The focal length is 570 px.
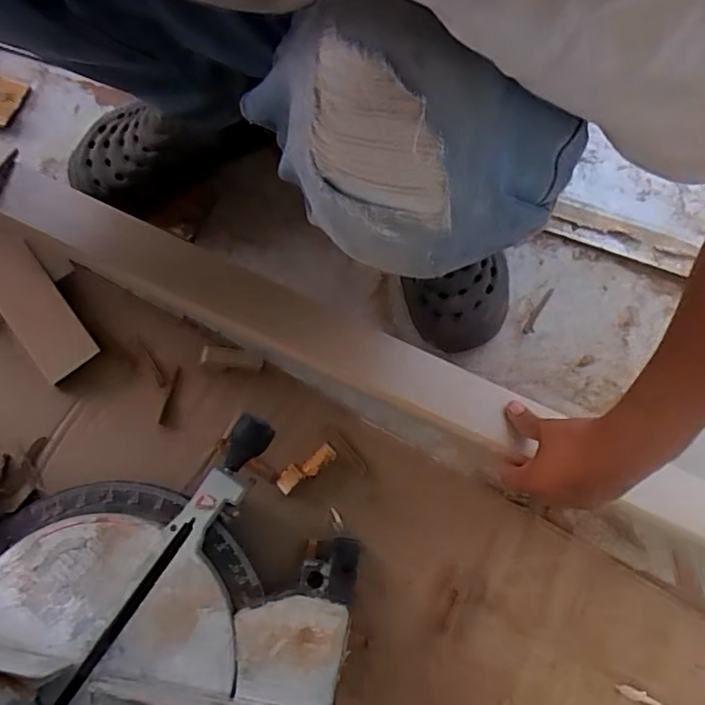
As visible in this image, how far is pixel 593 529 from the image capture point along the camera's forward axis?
24.12 inches

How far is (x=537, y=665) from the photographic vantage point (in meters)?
0.569

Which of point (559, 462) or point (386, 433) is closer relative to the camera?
point (559, 462)

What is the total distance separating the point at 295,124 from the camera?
9.69 inches

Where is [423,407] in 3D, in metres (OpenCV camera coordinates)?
(0.071, 0.055, 0.568)

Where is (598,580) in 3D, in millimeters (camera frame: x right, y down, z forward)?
(256, 237, 592)

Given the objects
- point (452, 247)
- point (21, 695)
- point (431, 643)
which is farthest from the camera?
point (431, 643)

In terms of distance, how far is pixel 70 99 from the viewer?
0.697 metres

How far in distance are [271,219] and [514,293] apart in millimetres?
304

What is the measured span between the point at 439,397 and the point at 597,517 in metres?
0.227

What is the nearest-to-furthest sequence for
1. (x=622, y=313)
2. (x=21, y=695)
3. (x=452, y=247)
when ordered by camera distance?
(x=452, y=247)
(x=21, y=695)
(x=622, y=313)

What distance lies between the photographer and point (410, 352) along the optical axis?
593mm

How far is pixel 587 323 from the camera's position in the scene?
2.199 feet

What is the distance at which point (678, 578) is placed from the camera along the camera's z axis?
0.600 meters

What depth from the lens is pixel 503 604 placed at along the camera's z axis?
0.586m

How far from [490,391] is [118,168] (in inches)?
18.07

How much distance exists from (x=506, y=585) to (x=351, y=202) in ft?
1.615

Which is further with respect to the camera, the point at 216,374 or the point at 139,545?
the point at 216,374

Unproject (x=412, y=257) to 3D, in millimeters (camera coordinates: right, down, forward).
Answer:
(28, -44, 267)

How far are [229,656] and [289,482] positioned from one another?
0.563 feet

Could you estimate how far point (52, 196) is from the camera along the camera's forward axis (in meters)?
0.547

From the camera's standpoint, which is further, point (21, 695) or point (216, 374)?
point (216, 374)

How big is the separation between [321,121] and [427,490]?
47.0 cm
